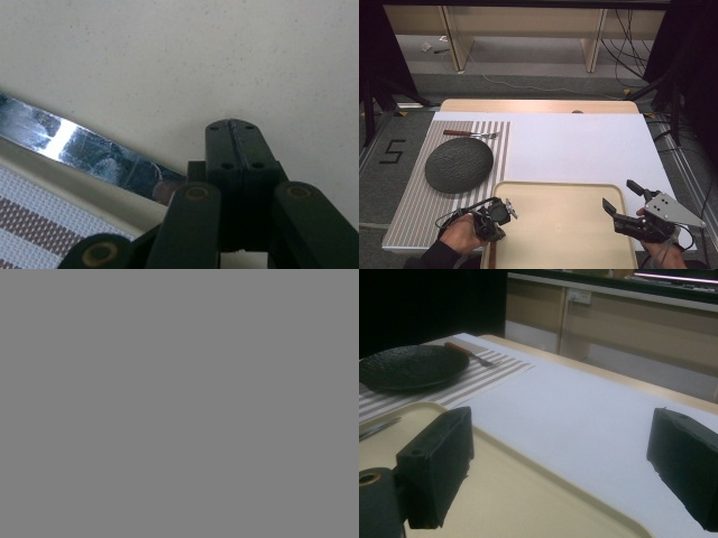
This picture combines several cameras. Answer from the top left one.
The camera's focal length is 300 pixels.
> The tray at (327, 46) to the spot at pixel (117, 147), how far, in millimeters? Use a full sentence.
As the crow flies, the tray at (327, 46) to the spot at pixel (117, 147) is 91 millimeters.
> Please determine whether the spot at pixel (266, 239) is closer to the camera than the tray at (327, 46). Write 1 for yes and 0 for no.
1
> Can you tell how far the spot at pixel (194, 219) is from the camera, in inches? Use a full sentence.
The z-distance from the camera to the spot at pixel (194, 219) is 2.4 inches.
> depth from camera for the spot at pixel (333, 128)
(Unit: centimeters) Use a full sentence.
From where the picture was taken, the spot at pixel (333, 128) is about 11.5 centimeters away.
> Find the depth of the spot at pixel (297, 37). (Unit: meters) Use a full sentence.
Looking through the camera, the spot at pixel (297, 37) is about 0.111 meters away.
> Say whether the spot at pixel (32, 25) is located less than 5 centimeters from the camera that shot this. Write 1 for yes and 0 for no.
0
